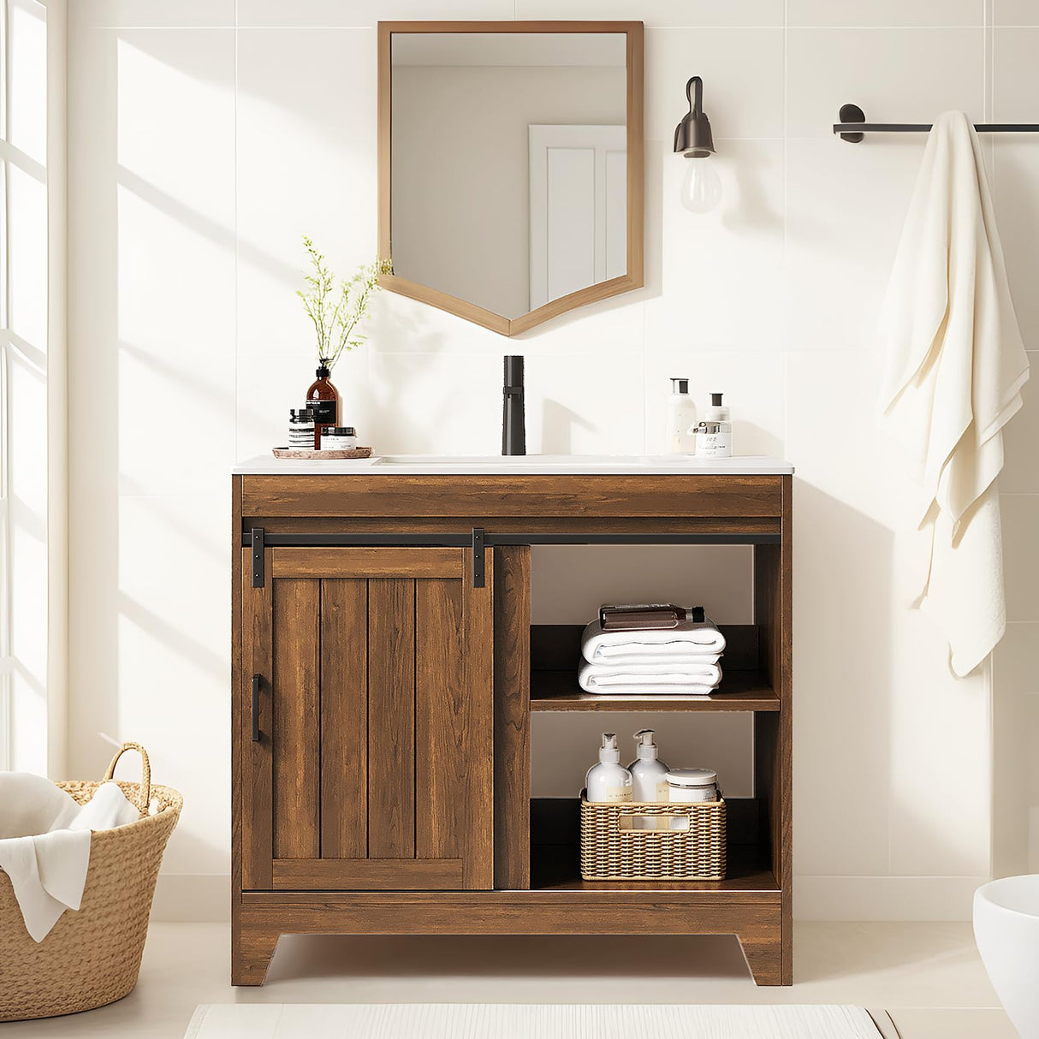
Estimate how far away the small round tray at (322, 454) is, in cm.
227.1
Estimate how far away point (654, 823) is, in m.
2.191
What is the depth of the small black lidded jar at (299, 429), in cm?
229.1
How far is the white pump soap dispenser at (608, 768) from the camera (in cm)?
222.9
